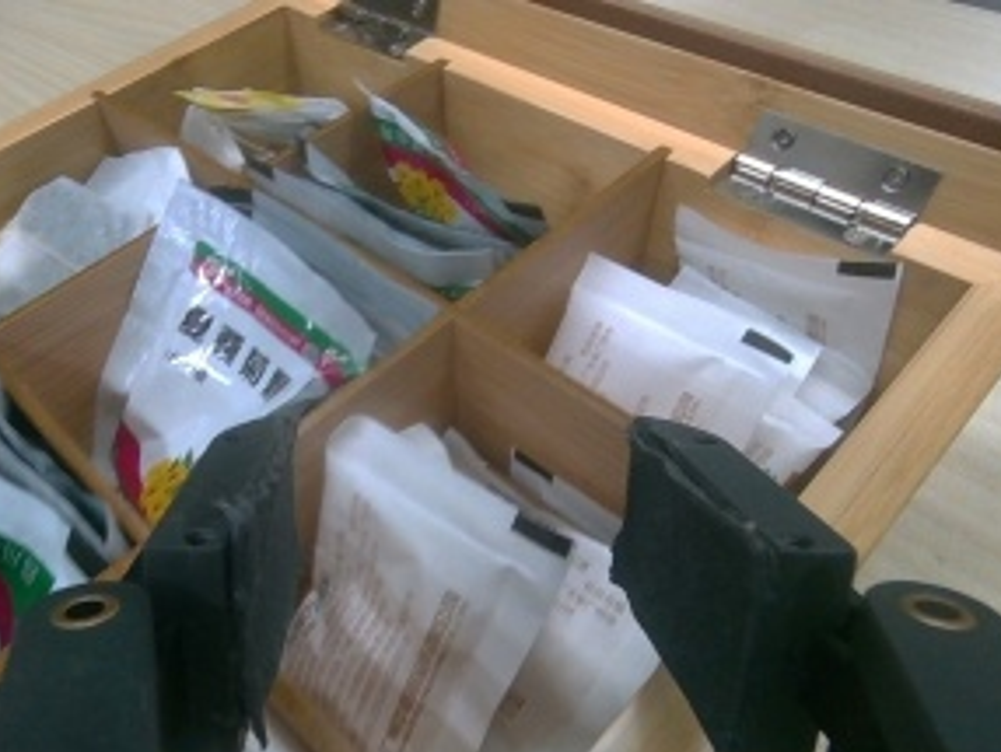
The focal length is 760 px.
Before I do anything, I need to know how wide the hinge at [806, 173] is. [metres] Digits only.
0.02
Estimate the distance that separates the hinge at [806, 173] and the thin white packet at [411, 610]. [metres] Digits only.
0.13
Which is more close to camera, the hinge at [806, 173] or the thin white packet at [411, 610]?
thin white packet
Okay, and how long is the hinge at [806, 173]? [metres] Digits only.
0.04
